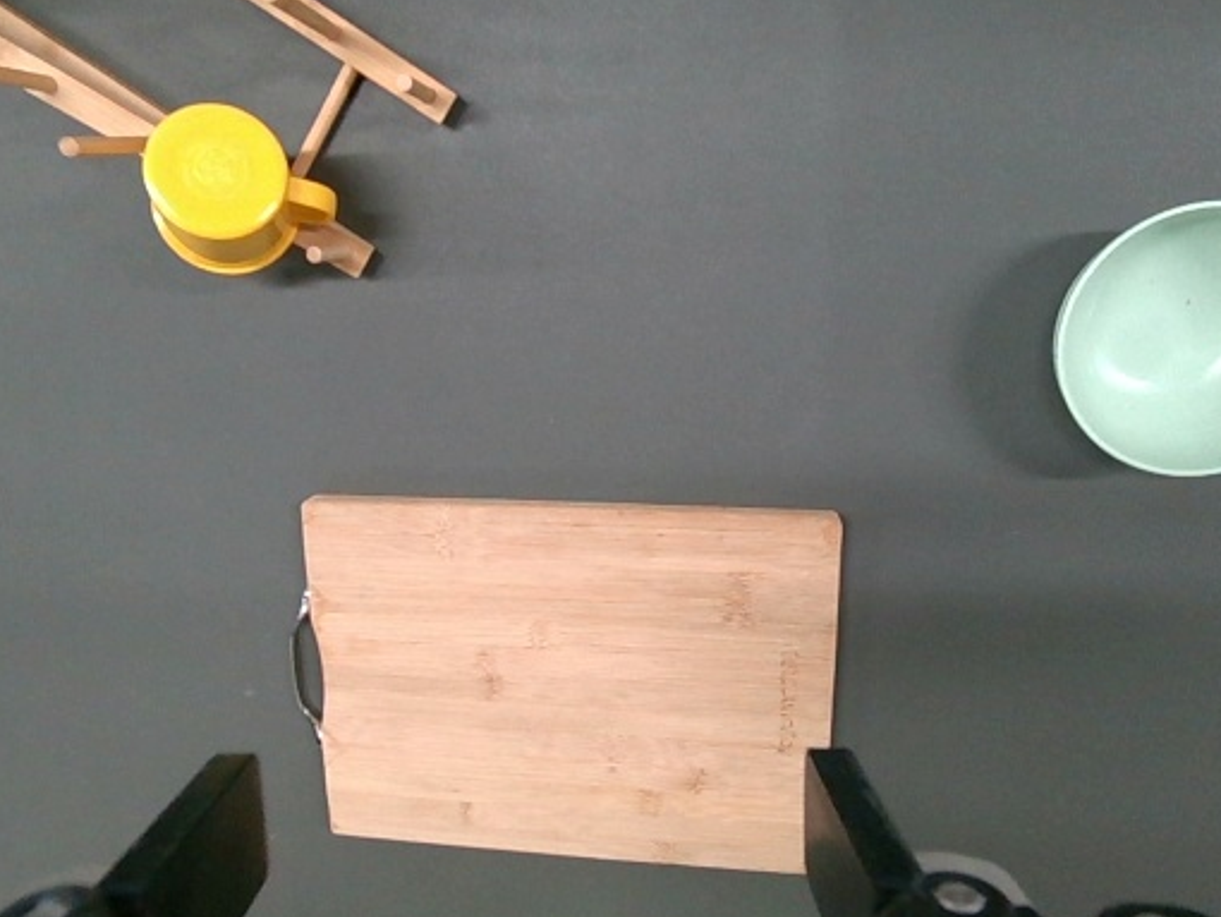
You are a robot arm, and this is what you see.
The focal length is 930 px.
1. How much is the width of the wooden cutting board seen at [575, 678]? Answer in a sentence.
The true width of the wooden cutting board seen at [575, 678] is 323 mm.
